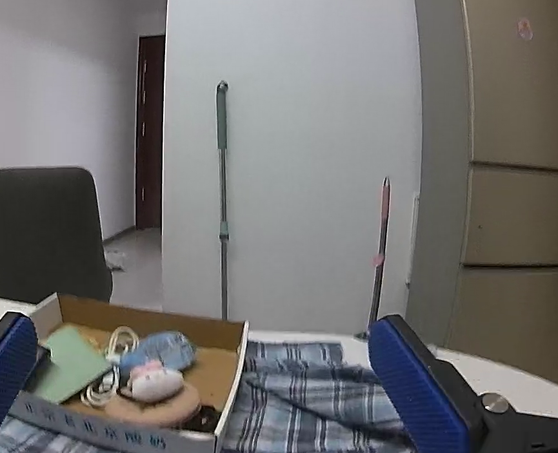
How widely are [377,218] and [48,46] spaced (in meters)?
2.50

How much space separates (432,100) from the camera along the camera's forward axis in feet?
3.93

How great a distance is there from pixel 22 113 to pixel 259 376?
2.54m

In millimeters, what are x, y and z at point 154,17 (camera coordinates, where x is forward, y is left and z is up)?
(3774, 1292, 2308)

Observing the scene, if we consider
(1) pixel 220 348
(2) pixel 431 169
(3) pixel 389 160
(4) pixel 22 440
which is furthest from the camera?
(3) pixel 389 160

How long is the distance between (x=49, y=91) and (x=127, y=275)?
60.08 inches

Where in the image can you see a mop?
(222, 184)

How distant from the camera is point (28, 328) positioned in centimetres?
9.2

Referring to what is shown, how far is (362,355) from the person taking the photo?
0.47 metres

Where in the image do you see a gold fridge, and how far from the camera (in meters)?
(524, 120), 0.847 meters

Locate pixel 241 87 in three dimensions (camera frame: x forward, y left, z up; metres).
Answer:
(1.369, 0.125, 0.499)

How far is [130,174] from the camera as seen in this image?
13.123 feet

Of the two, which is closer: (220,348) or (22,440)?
(22,440)

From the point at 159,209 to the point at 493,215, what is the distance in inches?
146.06

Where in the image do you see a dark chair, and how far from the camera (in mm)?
(44, 232), 994 mm

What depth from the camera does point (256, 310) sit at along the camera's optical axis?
4.968 ft

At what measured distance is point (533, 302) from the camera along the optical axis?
3.041 feet

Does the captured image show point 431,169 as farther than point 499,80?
Yes

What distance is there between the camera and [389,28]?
4.238 ft

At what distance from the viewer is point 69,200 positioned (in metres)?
1.01
